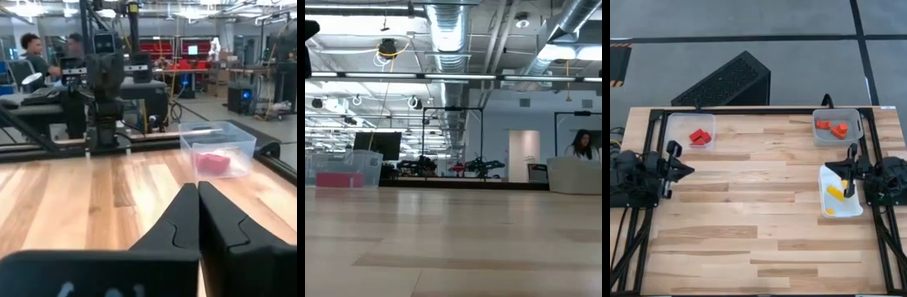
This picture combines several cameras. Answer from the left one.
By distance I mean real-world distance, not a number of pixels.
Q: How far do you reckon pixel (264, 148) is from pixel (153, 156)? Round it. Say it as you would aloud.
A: Twenty-eight centimetres
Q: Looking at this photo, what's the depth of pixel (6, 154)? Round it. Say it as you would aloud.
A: Seventy-three centimetres
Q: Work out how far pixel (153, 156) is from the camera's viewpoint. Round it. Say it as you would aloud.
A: Seventy-two centimetres
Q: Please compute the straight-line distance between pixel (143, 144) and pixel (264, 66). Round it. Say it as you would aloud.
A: Four hundred fifty-three centimetres
